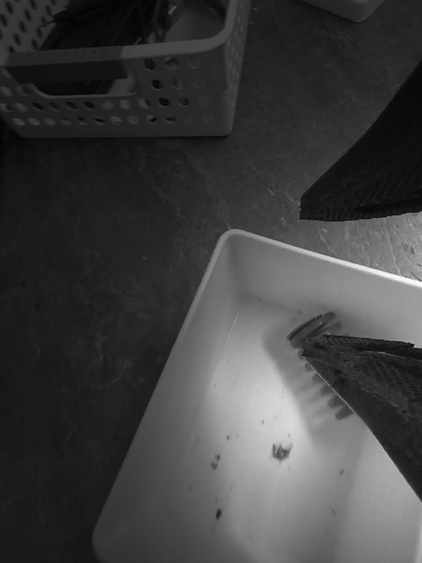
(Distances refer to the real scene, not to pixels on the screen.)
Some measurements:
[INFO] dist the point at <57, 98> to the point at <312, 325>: 24.1 centimetres
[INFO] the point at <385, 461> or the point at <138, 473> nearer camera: the point at <138, 473>
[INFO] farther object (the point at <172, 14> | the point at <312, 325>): the point at <172, 14>
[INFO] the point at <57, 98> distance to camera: 25.2 centimetres
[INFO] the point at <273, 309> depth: 22.0 centimetres
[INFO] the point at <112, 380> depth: 22.2 centimetres
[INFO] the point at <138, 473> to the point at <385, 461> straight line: 12.9 centimetres
